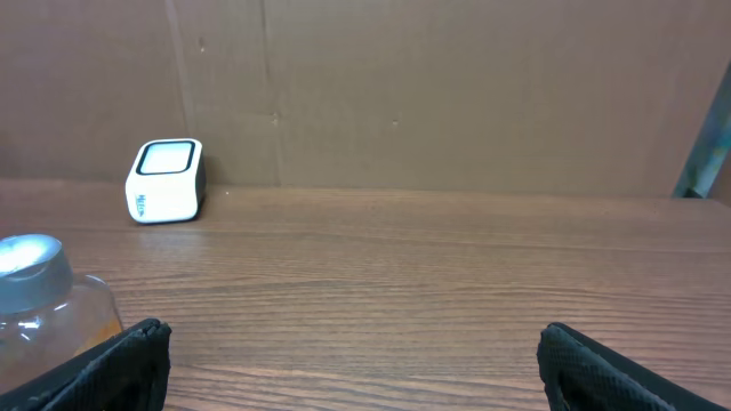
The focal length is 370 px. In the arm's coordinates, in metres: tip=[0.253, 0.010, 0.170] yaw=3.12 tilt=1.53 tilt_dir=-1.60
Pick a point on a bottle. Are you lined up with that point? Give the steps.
Bottle: at (59, 317)
Going straight down, the gripper lands: below the image
Error right in the image ≈ -0.143 m
Error up in the image ≈ 0.062 m
Image right, in the arm's axes = (cos(yaw), sin(yaw)) = (cos(3.12), sin(3.12)) = (-1.000, 0.022)
Image up, in the arm's axes = (-sin(yaw), cos(yaw)) = (-0.022, -1.000)
Move = error right · image right + error up · image up = -0.143 · (-1.000, 0.022) + 0.062 · (-0.022, -1.000) = (0.142, -0.065) m
Target = tip + move = (0.253, 0.010) + (0.142, -0.065) = (0.395, -0.055) m
Distance to move = √(0.142² + (-0.065)²) = 0.156 m
Lined up (within 0.02 m)? 0.156 ≥ 0.02, so no
